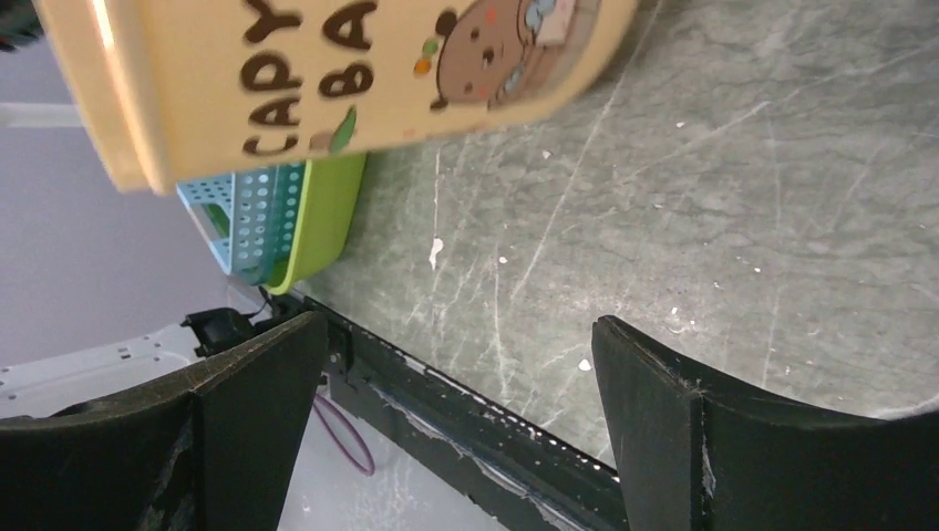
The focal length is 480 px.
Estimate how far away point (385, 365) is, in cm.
54.8
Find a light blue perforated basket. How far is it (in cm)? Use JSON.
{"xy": [243, 204], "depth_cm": 45.7}
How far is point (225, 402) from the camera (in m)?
0.090
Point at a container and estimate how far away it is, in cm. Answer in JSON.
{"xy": [223, 85], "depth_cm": 15.9}
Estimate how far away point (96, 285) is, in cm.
70.6
